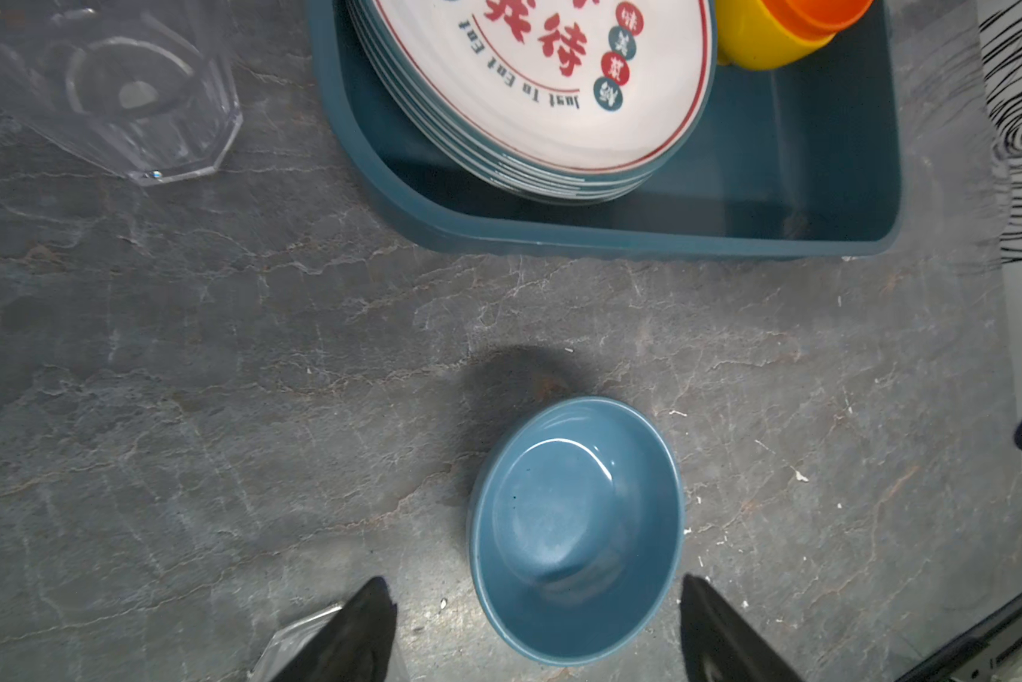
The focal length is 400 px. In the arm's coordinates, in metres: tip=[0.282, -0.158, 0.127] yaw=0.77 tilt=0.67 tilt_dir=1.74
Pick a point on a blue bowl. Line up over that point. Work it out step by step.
Blue bowl: at (575, 522)
Spot straight below the gripper: (434, 490)
Error right in the picture ≈ 0.081 m
Error up in the picture ≈ -0.024 m
Picture right, in the arm's axes = (cos(yaw), sin(yaw)) = (cos(0.77), sin(0.77)) = (0.718, 0.696)
Picture up, in the arm's axes = (-sin(yaw), cos(yaw)) = (-0.696, 0.718)
Move = error right × picture right + error up × picture up = 0.081 × (0.718, 0.696) + (-0.024) × (-0.696, 0.718) = (0.075, 0.039) m
New position = tip + move = (0.282, -0.158) + (0.075, 0.039) = (0.357, -0.119) m
Distance to move = √(0.075² + 0.039²) = 0.085 m
Lined up already (within 0.02 m)? 0.085 ≥ 0.02, so no
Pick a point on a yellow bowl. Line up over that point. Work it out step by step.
Yellow bowl: at (759, 46)
Spot straight below the gripper: (434, 490)
Error right in the picture ≈ 0.187 m
Error up in the picture ≈ 0.249 m
Picture right, in the arm's axes = (cos(yaw), sin(yaw)) = (cos(0.77), sin(0.77)) = (0.718, 0.696)
Picture up, in the arm's axes = (-sin(yaw), cos(yaw)) = (-0.696, 0.718)
Move = error right × picture right + error up × picture up = 0.187 × (0.718, 0.696) + 0.249 × (-0.696, 0.718) = (-0.039, 0.309) m
New position = tip + move = (0.282, -0.158) + (-0.039, 0.309) = (0.243, 0.151) m
Distance to move = √((-0.039)² + 0.309²) = 0.311 m
Lined up already (within 0.02 m)? 0.311 ≥ 0.02, so no
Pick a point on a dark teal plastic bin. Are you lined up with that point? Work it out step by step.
Dark teal plastic bin: at (779, 181)
Spot straight below the gripper: (434, 490)
Error right in the picture ≈ 0.263 m
Error up in the picture ≈ 0.203 m
Picture right, in the arm's axes = (cos(yaw), sin(yaw)) = (cos(0.77), sin(0.77)) = (0.718, 0.696)
Picture up, in the arm's axes = (-sin(yaw), cos(yaw)) = (-0.696, 0.718)
Move = error right × picture right + error up × picture up = 0.263 × (0.718, 0.696) + 0.203 × (-0.696, 0.718) = (0.048, 0.329) m
New position = tip + move = (0.282, -0.158) + (0.048, 0.329) = (0.330, 0.171) m
Distance to move = √(0.048² + 0.329²) = 0.332 m
Lined up (within 0.02 m)? 0.332 ≥ 0.02, so no
